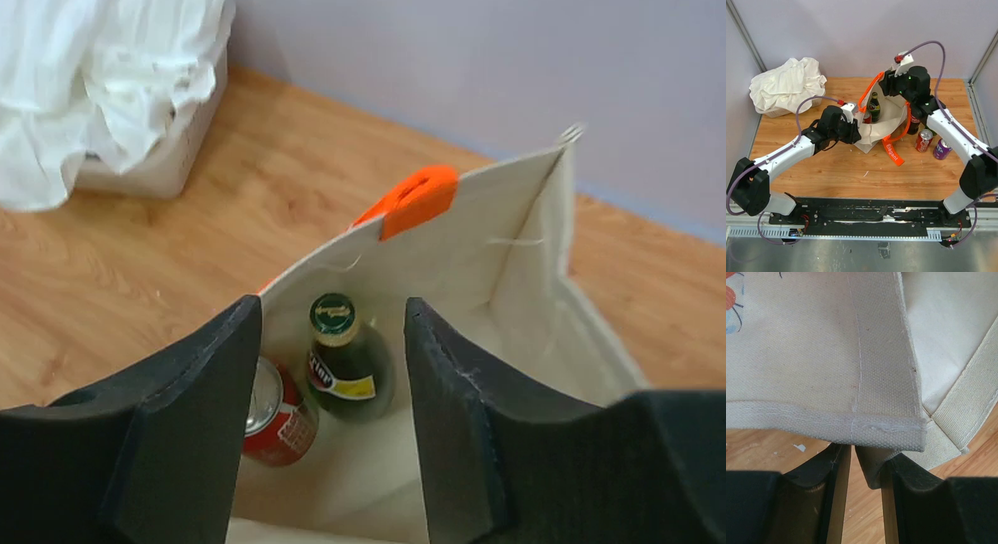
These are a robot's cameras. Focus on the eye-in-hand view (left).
### I'd like the distance from the camera to the green bottle near (338, 352). No need to be exact.
About 29 cm

